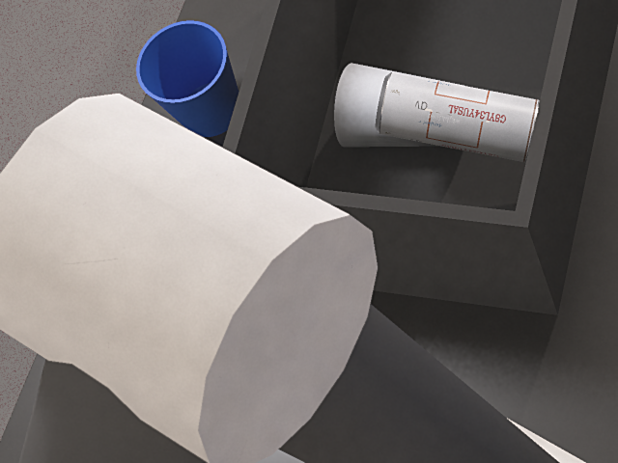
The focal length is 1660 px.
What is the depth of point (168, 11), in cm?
260.9
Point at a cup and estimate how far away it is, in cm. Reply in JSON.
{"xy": [187, 72], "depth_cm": 156.0}
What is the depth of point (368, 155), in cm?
149.8
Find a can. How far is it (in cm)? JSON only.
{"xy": [456, 116], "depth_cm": 136.9}
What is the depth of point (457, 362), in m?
1.392
